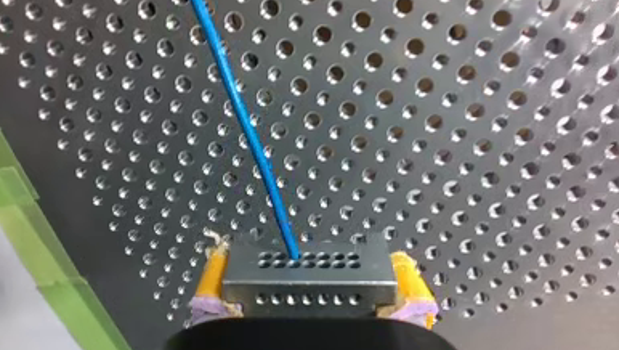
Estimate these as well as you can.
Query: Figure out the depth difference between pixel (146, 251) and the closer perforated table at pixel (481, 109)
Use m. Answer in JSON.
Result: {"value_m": 0.072}
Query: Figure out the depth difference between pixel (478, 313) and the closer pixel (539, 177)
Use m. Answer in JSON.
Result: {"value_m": 0.047}
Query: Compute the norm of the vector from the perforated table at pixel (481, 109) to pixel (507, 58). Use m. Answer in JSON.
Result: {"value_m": 0.027}
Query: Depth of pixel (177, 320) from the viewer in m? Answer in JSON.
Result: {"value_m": 0.346}
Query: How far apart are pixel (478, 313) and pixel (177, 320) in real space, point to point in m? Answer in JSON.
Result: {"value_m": 0.208}
